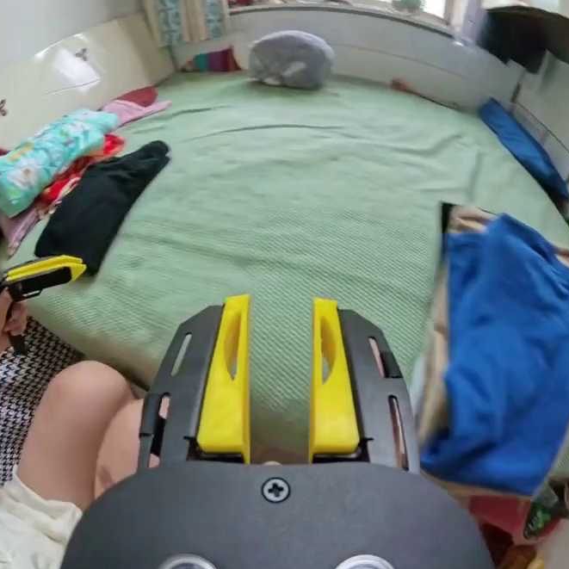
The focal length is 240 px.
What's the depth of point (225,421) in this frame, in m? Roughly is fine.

0.06 m

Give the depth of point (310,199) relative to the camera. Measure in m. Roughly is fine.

0.48 m

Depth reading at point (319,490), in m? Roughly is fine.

0.04 m

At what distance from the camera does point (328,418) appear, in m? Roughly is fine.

0.06 m

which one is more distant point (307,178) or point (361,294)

point (307,178)

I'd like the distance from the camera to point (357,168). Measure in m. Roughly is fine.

0.53 m

